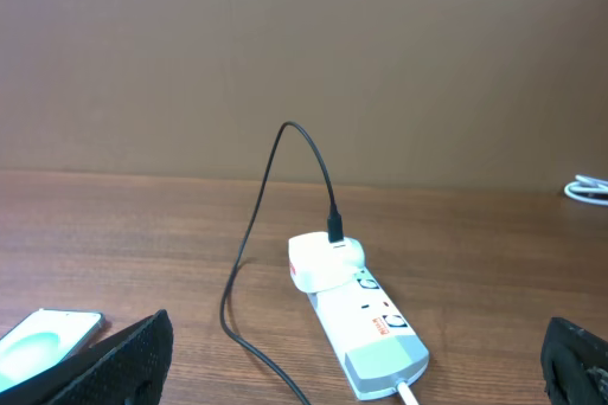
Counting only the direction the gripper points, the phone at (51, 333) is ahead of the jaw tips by 0.169m.
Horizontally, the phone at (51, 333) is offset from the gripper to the left.
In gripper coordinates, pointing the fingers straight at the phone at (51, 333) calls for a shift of 0.259m to the left and 0.168m down.
